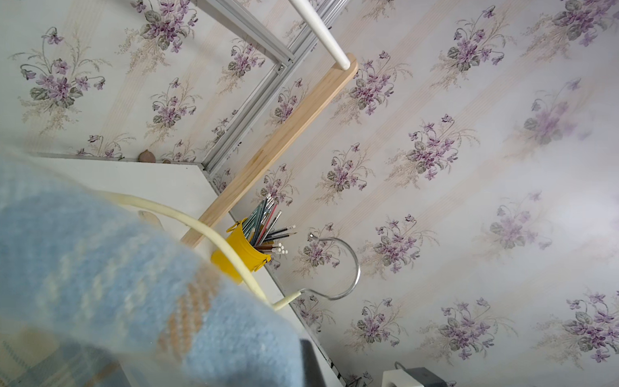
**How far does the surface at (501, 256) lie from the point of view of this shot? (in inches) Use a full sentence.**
The range from the camera to the surface at (501, 256) is 24.5 in.

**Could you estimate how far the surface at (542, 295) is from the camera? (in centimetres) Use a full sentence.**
Measured from the camera, the surface at (542, 295) is 59.8 cm away.

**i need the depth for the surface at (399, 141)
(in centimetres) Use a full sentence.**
The depth of the surface at (399, 141) is 69.1 cm.

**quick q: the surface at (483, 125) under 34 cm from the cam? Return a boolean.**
false

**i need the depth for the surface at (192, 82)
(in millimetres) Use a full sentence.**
The range from the camera to the surface at (192, 82) is 613 mm.

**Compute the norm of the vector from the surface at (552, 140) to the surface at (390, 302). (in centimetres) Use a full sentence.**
Measured point to point, the surface at (552, 140) and the surface at (390, 302) are 48.0 cm apart.

